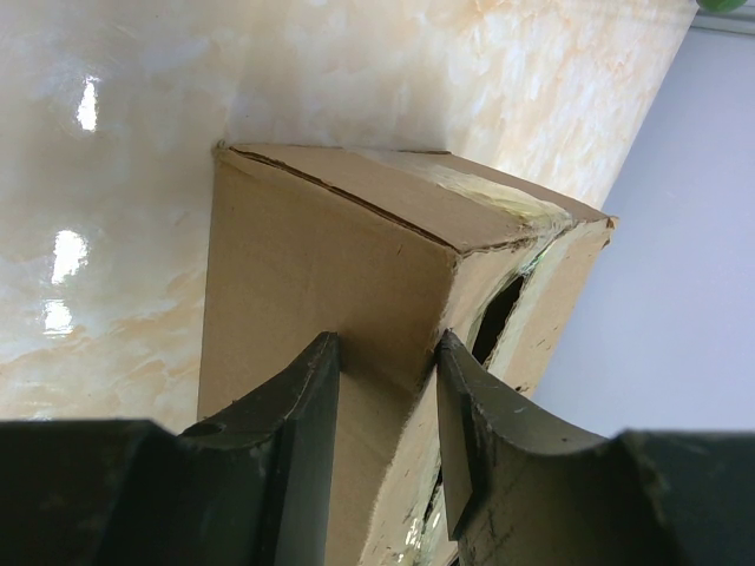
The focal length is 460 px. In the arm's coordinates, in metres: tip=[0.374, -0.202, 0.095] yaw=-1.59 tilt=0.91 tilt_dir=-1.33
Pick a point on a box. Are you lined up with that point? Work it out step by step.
Box: at (383, 248)
Where the gripper would land, going straight down: (233, 254)
Offset right in the picture ≈ -0.002 m
Offset up in the picture ≈ 0.038 m
Picture right, in the arm's axes = (cos(yaw), sin(yaw)) = (cos(-1.59), sin(-1.59)) = (-0.019, -1.000)
Picture up, in the arm's axes = (-sin(yaw), cos(yaw)) = (1.000, -0.019)
Move = offset right × picture right + offset up × picture up = -0.002 × (-0.019, -1.000) + 0.038 × (1.000, -0.019) = (0.038, 0.001) m
Goal = tip + move = (0.374, -0.202) + (0.038, 0.001) = (0.412, -0.201) m
Distance to move = √(0.038² + 0.001²) = 0.038 m
Lined up (within 0.02 m)? 0.038 ≥ 0.02, so no
